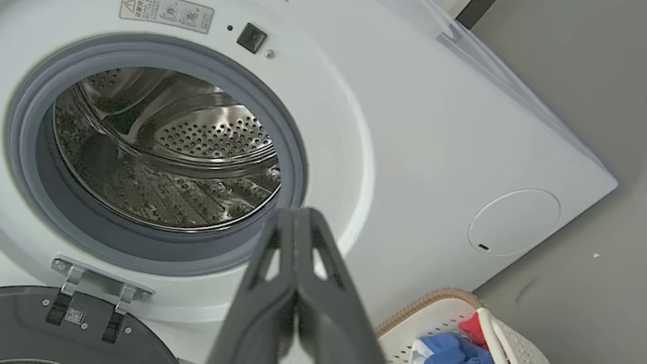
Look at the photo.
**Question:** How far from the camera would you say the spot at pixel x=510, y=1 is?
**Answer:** The depth is 38.0 inches.

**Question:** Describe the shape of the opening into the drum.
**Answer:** Round

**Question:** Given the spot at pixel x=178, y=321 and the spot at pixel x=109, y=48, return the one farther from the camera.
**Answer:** The farther one is the spot at pixel x=178, y=321.

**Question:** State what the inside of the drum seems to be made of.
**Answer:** The inside of the drum seems to be made of shiny metal.

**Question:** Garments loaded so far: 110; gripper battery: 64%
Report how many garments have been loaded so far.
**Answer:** So far, 110 garments have been loaded.

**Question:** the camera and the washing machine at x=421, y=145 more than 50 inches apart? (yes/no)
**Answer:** no

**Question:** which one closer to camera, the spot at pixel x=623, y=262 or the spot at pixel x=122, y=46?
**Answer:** The spot at pixel x=122, y=46 is nearer the lens.

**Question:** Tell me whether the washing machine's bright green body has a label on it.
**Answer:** It has a label, but the body is white.

